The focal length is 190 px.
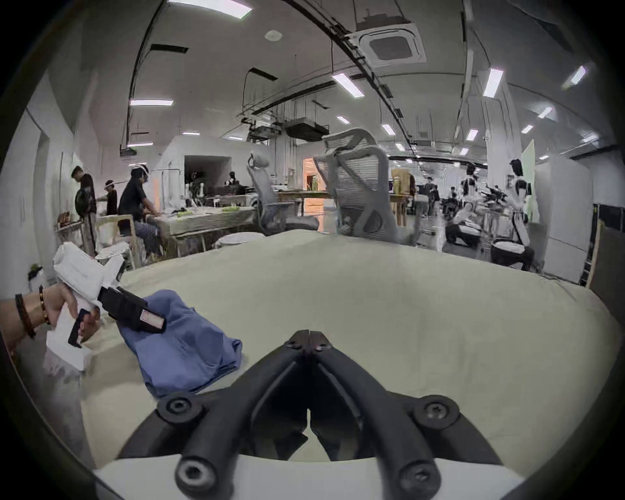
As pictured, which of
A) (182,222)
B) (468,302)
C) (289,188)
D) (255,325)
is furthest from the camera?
(289,188)

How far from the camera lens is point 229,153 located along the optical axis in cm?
592.7

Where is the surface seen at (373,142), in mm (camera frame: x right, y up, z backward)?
(279, 494, -727)

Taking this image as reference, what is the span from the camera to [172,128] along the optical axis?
13.259 ft

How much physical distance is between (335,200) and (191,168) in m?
6.722

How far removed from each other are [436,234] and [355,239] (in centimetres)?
339.0

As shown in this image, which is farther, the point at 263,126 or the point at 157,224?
the point at 263,126

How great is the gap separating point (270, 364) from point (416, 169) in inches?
326.38

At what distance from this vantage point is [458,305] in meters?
0.342

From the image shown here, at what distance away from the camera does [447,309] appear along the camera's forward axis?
1.099ft

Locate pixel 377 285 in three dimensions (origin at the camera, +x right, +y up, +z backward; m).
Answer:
(0.172, -0.094, -0.466)

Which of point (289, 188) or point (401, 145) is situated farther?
point (401, 145)

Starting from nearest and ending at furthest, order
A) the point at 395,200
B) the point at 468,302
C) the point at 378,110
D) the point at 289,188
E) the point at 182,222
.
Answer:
the point at 468,302 < the point at 182,222 < the point at 395,200 < the point at 289,188 < the point at 378,110

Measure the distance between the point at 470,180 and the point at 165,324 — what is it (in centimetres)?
378.6

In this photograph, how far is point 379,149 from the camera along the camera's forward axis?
0.695m

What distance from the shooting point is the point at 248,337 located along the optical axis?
28.0 cm

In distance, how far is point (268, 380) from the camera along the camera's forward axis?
62mm

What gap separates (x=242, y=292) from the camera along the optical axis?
42.4cm

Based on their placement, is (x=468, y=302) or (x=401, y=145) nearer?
(x=468, y=302)

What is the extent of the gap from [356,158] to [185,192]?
19.106ft

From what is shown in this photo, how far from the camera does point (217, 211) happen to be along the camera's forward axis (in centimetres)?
165.9

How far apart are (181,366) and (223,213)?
1649 mm

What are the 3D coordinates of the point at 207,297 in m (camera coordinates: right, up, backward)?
(-0.252, -0.113, -0.389)
